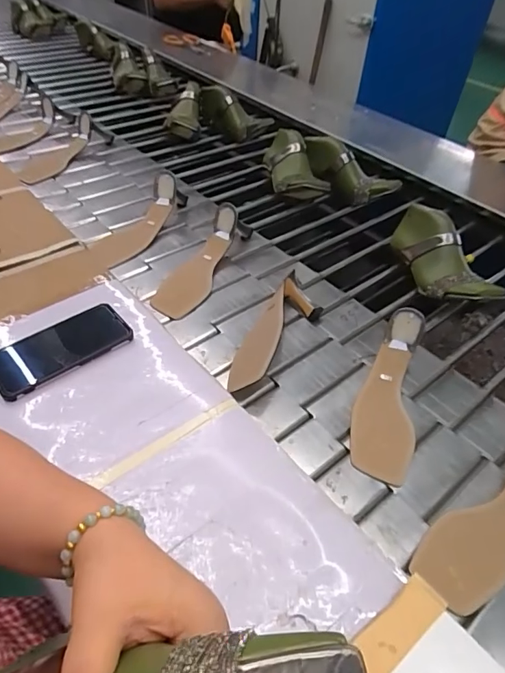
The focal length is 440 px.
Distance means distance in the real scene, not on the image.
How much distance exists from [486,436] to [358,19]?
4.191 feet

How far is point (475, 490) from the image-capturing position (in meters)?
0.499

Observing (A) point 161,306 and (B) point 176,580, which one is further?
(A) point 161,306

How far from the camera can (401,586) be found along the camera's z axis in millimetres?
368

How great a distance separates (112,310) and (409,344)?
40.4 cm

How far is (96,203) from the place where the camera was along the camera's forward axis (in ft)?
2.914

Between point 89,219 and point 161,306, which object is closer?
point 161,306

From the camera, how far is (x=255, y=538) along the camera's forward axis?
39.8 cm

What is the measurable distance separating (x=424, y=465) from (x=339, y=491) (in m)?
0.114

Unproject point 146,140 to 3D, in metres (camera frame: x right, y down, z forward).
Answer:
(-0.271, -0.499, 1.130)

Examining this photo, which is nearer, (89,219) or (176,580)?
(176,580)

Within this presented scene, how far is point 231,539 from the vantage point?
0.396m

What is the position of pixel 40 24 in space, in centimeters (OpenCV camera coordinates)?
(-72.7, -107.0, 153.0)

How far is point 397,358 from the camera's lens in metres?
0.602

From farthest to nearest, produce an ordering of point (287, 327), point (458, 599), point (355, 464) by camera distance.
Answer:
point (287, 327) > point (355, 464) > point (458, 599)

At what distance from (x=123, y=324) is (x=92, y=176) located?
0.535 meters

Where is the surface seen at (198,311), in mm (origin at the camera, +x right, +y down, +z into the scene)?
(-83, -38, 674)

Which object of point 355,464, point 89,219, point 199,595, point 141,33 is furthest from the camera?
point 141,33

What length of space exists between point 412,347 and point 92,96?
4.396ft

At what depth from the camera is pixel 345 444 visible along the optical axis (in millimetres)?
531

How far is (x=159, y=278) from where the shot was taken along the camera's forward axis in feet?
2.419

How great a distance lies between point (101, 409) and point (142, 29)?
1820 millimetres

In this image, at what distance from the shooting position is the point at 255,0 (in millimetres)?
1640
